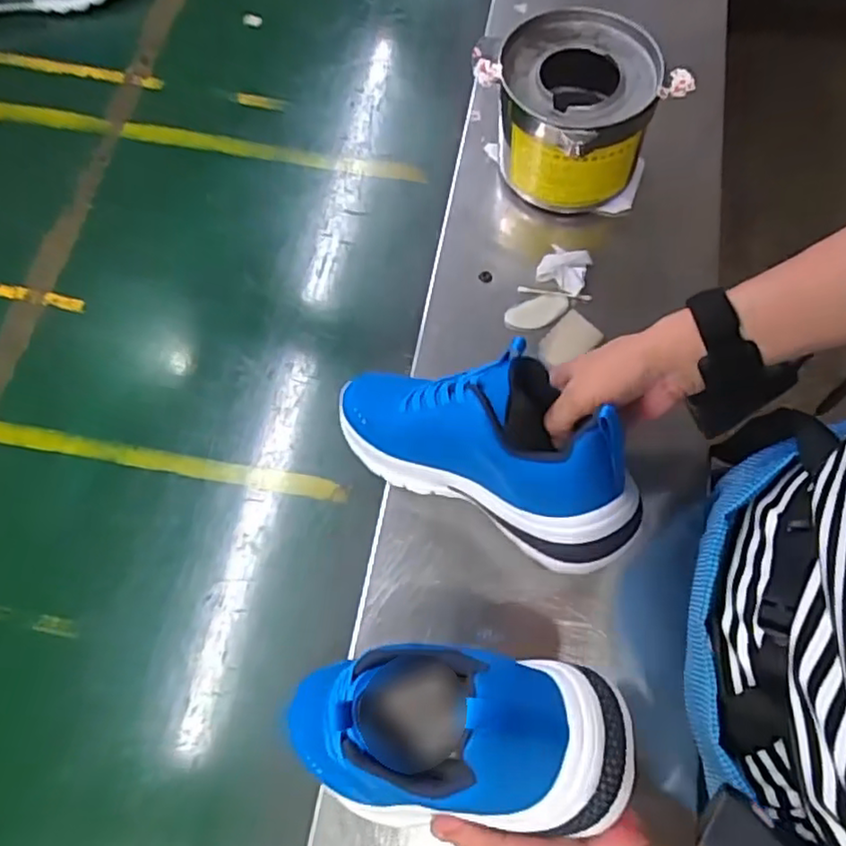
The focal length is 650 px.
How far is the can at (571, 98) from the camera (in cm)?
61.8
